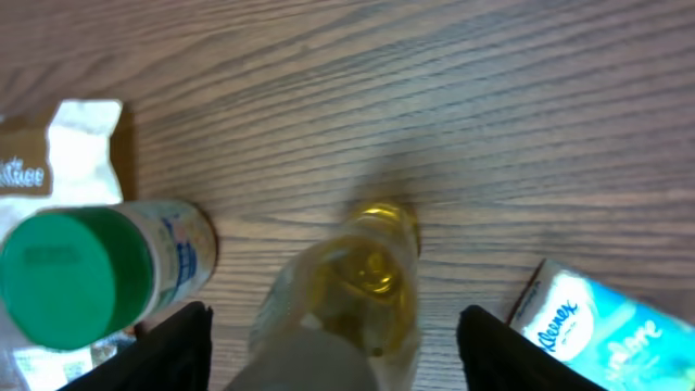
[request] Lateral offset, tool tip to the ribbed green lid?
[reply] 121 millimeters left
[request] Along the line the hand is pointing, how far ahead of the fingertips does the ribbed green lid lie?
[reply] 57 millimeters
